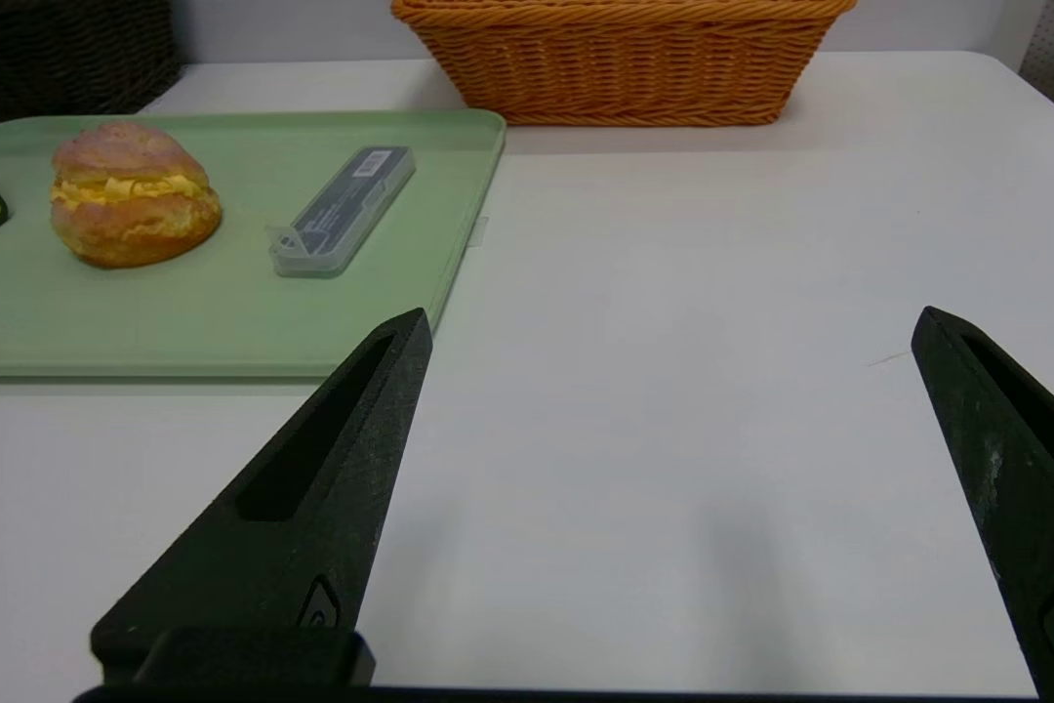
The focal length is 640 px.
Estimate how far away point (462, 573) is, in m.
0.20
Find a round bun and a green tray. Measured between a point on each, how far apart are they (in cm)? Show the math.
Round bun: pixel (135, 201), depth ≈ 31.5 cm
Green tray: pixel (195, 315), depth ≈ 30.2 cm
Gap across the image ≈ 7.1 cm
Depth gap = 31.5 - 30.2 = 1.3 cm
Total distance = √(gap across the image² + depth gap²) = √(7.1² + 1.3²) = 7.2 cm
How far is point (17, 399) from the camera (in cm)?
26.5
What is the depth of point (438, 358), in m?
0.28
